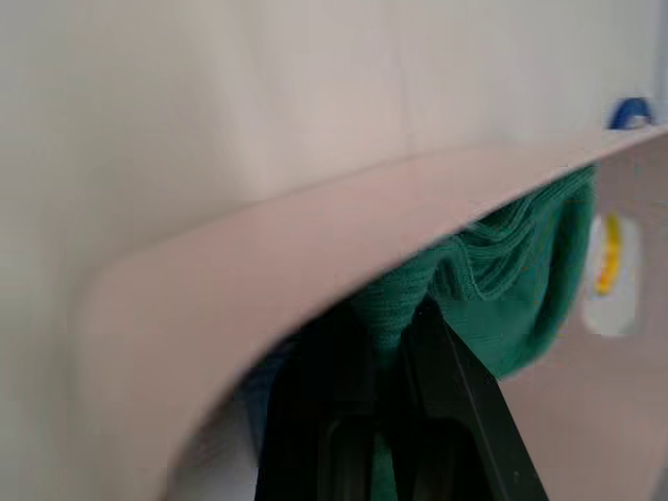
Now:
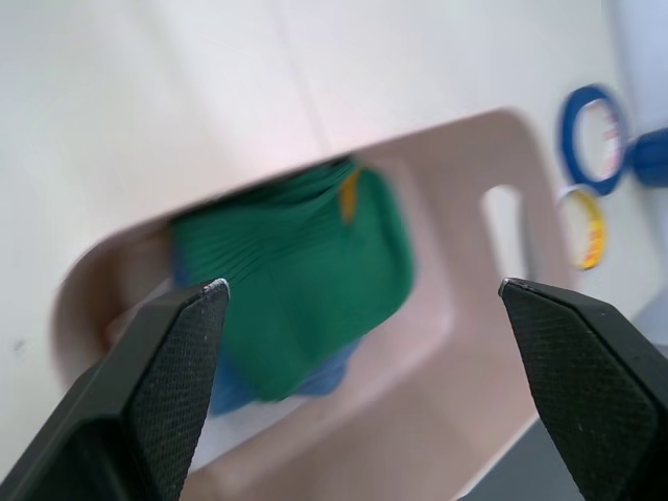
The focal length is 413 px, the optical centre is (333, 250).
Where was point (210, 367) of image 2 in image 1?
on the gripper
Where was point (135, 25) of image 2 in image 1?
out of view
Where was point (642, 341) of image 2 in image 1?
on the gripper
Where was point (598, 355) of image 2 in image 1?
on the gripper
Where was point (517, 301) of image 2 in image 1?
on the gripper
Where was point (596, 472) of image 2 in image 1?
on the gripper
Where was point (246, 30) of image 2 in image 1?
out of view
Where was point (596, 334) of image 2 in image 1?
on the gripper
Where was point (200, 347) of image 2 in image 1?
on the gripper
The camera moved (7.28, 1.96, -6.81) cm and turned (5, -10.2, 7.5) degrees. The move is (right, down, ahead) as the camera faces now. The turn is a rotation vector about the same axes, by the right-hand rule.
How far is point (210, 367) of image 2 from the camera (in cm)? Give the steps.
Same point in image 1: it moves with the camera, so can't triangulate
Estimated depth ≈ 8.9 cm
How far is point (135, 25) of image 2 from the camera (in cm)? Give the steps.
Same point in image 1: out of view, so can't triangulate
Estimated depth ≈ 19.4 cm
